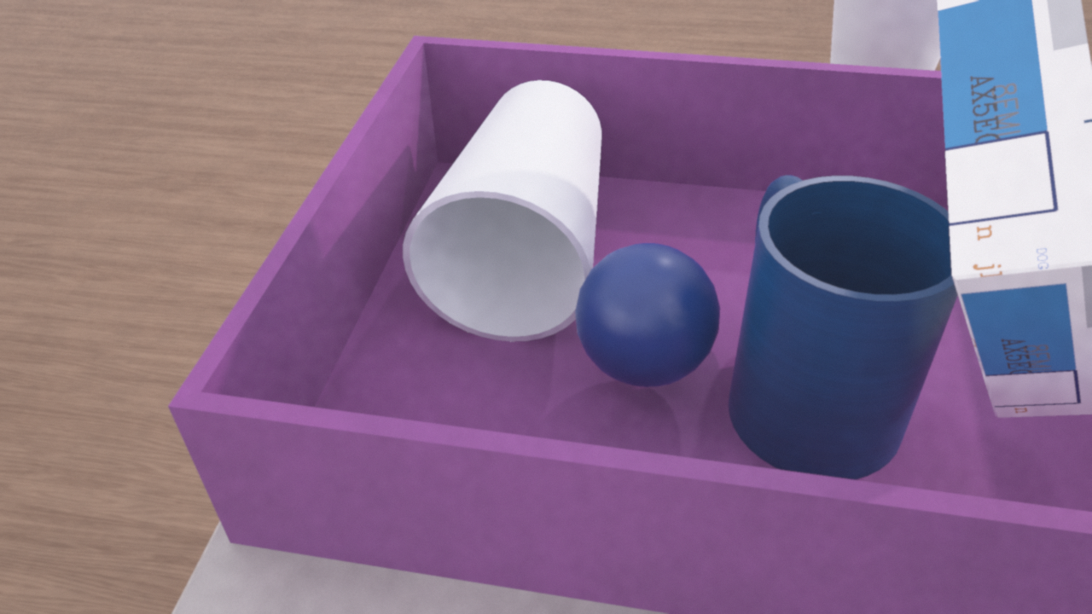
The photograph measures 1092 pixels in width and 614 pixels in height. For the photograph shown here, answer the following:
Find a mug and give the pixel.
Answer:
(832, 344)

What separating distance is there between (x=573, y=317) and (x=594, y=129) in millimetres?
102

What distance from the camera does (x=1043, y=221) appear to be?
0.230 metres

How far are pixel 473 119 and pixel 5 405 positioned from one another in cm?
152.5

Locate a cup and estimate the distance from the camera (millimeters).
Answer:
(508, 244), 435 millimeters

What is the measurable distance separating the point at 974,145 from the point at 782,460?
0.460ft

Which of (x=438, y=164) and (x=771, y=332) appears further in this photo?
(x=438, y=164)

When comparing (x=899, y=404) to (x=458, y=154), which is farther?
(x=458, y=154)

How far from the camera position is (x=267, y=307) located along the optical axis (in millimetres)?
321

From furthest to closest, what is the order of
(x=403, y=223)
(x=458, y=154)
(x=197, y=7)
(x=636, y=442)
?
(x=197, y=7)
(x=458, y=154)
(x=403, y=223)
(x=636, y=442)

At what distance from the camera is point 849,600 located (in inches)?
10.98

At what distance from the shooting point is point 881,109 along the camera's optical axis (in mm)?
438

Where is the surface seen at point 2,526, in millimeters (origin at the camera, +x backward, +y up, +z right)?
(-1448, -355, -877)

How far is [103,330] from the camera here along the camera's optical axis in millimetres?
1789

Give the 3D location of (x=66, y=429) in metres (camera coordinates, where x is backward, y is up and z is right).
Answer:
(-1.599, -0.218, -0.854)

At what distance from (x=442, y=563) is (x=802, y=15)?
2.801 meters

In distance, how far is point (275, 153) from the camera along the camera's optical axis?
2265 millimetres

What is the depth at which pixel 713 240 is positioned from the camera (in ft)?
1.478

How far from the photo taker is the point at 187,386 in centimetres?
28.4
